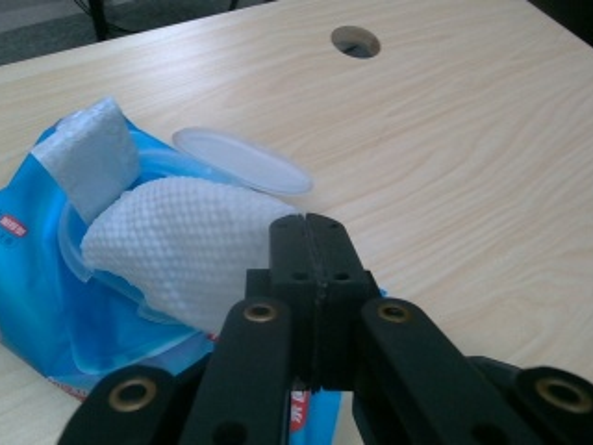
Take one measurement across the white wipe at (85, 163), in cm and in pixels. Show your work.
Actual size ≈ 3.6 cm
Edges: (60, 183), (126, 133)
Size in pixels = √((126 - 60)² + (183 - 133)²) = 83 px
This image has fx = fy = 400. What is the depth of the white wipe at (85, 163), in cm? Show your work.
Distance = focal length × actual size / size in pixels = 400 × 3.6 / 83 = 17.3 cm
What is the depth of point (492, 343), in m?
0.246
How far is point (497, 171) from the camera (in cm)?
32.1
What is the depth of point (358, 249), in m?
0.268
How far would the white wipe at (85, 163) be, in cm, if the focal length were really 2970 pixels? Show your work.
Distance = focal length × actual size / size in pixels = 2970 × 3.6 / 83 = 128.8 cm
